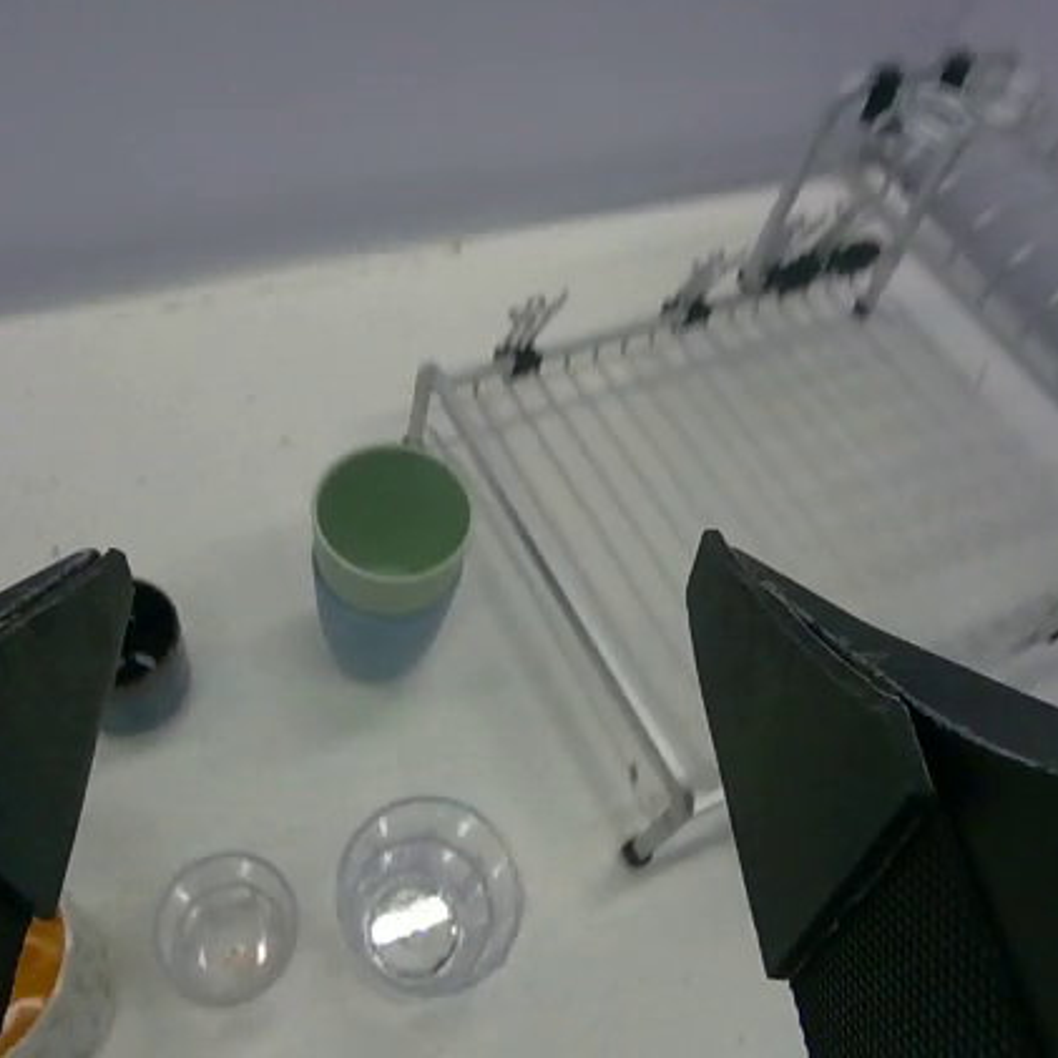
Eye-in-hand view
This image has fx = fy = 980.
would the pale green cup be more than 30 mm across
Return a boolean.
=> True
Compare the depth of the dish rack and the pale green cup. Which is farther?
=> dish rack
